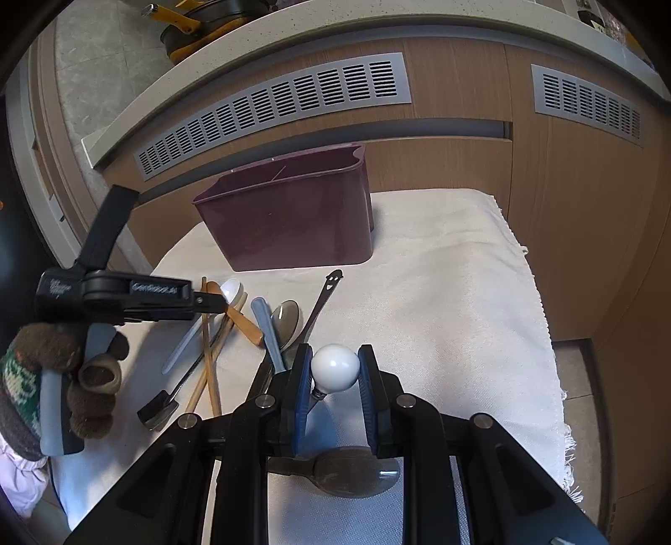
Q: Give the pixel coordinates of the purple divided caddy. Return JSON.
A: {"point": [294, 221]}
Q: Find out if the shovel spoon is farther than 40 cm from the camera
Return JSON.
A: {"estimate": false}
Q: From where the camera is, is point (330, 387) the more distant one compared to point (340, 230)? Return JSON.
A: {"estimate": false}
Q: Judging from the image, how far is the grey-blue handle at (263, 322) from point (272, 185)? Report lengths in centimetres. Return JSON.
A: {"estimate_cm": 12.2}
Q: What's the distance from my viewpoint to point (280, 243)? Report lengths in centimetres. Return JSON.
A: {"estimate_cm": 26.6}
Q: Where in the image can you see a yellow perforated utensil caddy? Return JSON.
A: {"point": null}
